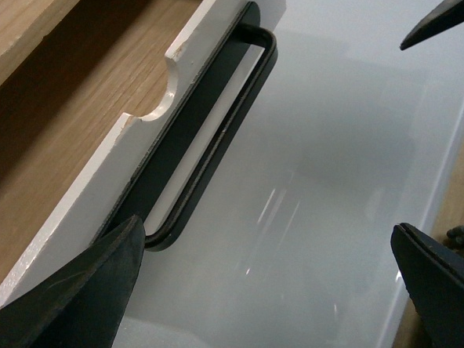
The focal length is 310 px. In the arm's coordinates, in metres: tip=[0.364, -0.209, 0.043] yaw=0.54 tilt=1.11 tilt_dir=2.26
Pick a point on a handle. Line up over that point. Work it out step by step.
Handle: pixel (140, 194)
Where the gripper would land: (312, 315)
Offset right in the picture ≈ -0.077 m
Offset up in the picture ≈ 0.043 m
Picture right, in the arm's axes = (cos(yaw), sin(yaw)) = (cos(0.54), sin(0.54)) = (0.858, 0.514)
Picture up, in the arm's axes = (-sin(yaw), cos(yaw)) = (-0.514, 0.858)
Move = offset right * picture right + offset up * picture up = -0.077 * (0.858, 0.514) + 0.043 * (-0.514, 0.858) = (-0.088, -0.003) m
New position = tip + move = (0.364, -0.209) + (-0.088, -0.003) = (0.276, -0.212) m
Length of the move = sqrt((-0.088)^2 + (-0.003)^2) = 0.088 m
Lined up to begin with (within 0.02 m)? 0.088 >= 0.02, so no
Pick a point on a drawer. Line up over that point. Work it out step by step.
Drawer: pixel (77, 116)
Where the gripper would land: (312, 315)
Offset right in the picture ≈ -0.165 m
Offset up in the picture ≈ 0.136 m
Picture right, in the arm's axes = (cos(yaw), sin(yaw)) = (cos(0.54), sin(0.54)) = (0.858, 0.514)
Picture up, in the arm's axes = (-sin(yaw), cos(yaw)) = (-0.514, 0.858)
Move = offset right * picture right + offset up * picture up = -0.165 * (0.858, 0.514) + 0.136 * (-0.514, 0.858) = (-0.211, 0.032) m
New position = tip + move = (0.364, -0.209) + (-0.211, 0.032) = (0.153, -0.177) m
Length of the move = sqrt((-0.211)^2 + 0.032^2) = 0.213 m
Lined up to begin with (within 0.02 m)? 0.213 >= 0.02, so no
